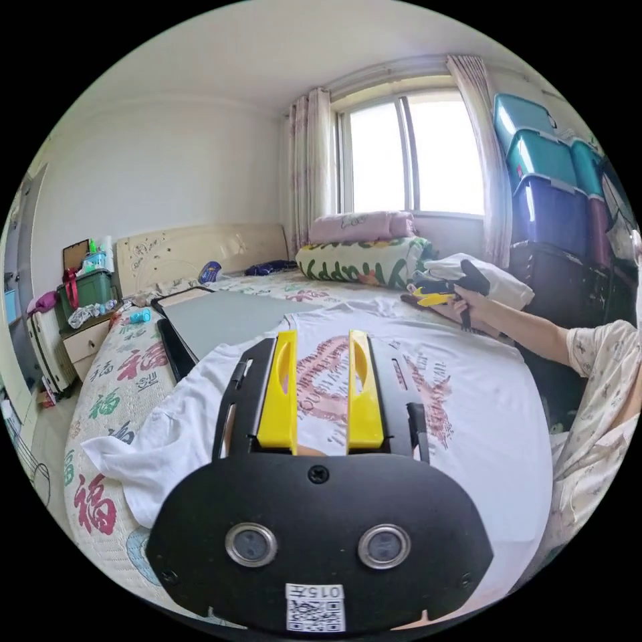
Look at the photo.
So how much further back is pixel (279, 192) than pixel (408, 352), then in feet? No need to be exact. Reply in plain English.
About 8 feet further away.

What's the z-distance of pixel (376, 229) from the camera in feet? No need to be exact. Reply in plain English.
Roughly 5 feet from the viewpoint.

Tell me if pixel (403, 193) is farther away than pixel (441, 345).
yes

Which is the more faraway one, pixel (412, 178) or pixel (243, 259)? Reply in plain English.
Pixel (243, 259) is the more distant one.

Distance, pixel (412, 178) to pixel (441, 345) in feet? No need to be exact. Reply in plain English.
Looks like 9 feet.

